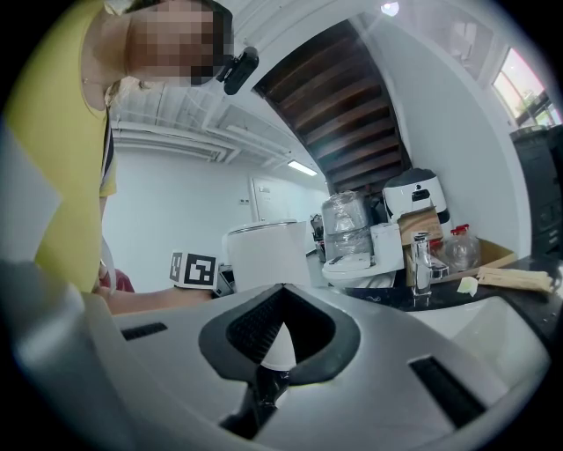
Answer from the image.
### If you stretched a string from the spot at [244, 113] straight to the spot at [189, 167], how long would it be (feet)?
4.0

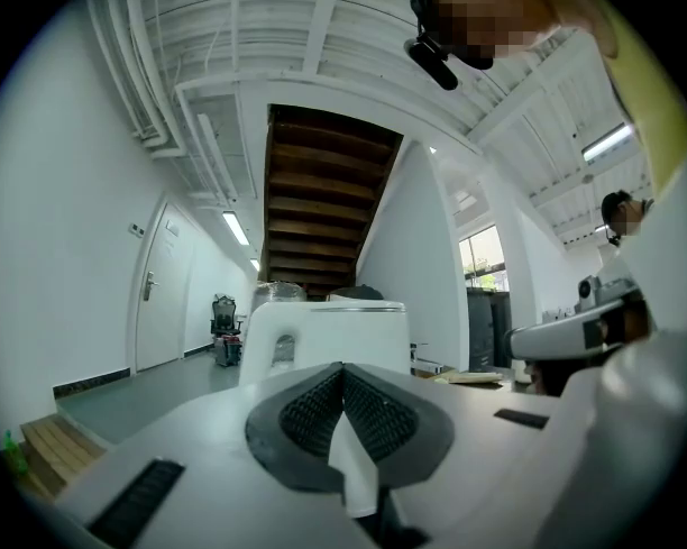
### If you stretched a string from the spot at [331, 319] straight to the spot at [340, 342], how long would it be (feet)?
0.1

